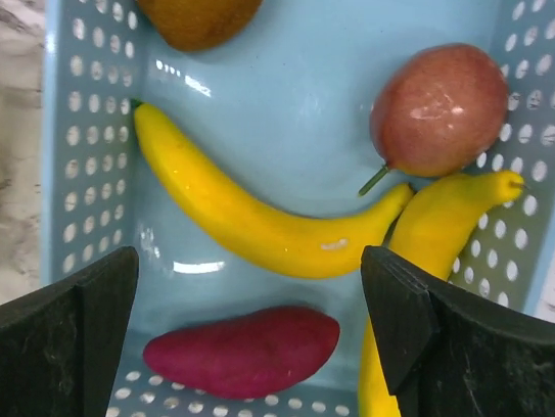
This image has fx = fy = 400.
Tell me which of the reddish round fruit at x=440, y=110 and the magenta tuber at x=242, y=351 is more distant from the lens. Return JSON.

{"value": "magenta tuber"}

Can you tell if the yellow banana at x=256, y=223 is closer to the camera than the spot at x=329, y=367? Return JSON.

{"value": true}

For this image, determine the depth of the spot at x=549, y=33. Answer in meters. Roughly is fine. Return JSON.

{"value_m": 0.17}

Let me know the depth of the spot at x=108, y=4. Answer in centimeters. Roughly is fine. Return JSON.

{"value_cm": 18}

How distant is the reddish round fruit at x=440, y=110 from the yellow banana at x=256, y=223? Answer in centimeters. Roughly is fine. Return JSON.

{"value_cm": 10}

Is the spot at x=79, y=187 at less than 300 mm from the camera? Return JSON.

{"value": true}

